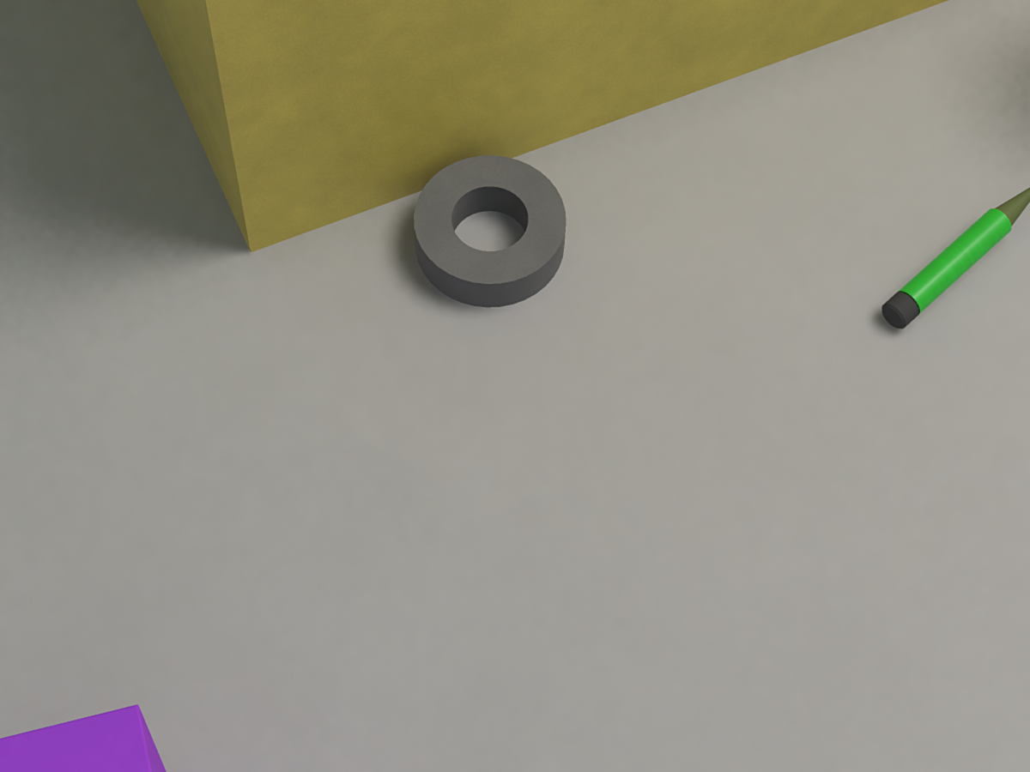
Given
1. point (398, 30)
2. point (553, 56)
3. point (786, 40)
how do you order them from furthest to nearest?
point (786, 40) > point (553, 56) > point (398, 30)

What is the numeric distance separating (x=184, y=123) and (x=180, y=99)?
0.013 metres

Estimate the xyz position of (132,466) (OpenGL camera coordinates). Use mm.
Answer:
(-152, -32, -843)

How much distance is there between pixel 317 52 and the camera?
79.5 centimetres

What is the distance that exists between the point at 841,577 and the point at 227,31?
0.313m

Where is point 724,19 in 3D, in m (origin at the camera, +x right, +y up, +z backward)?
(0.089, 0.155, -0.894)

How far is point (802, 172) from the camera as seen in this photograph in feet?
2.999

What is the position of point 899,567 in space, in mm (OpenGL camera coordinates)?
(151, -71, -827)

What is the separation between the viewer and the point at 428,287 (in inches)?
34.80

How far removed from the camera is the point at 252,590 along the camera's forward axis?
0.818m

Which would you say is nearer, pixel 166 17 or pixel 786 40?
pixel 166 17

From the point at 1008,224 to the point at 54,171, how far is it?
16.02 inches

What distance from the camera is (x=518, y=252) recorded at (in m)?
0.870

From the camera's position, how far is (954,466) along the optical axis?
2.783 ft

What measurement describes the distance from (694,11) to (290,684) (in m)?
0.323

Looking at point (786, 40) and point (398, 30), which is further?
point (786, 40)

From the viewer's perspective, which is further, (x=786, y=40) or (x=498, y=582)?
(x=786, y=40)

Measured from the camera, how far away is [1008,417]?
859 millimetres

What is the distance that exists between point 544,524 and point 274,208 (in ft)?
0.567

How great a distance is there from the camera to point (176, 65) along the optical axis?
2.946ft

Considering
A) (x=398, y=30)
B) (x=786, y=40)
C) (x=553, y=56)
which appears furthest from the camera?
(x=786, y=40)

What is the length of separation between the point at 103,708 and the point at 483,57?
0.964ft

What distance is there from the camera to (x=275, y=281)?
88.4 cm
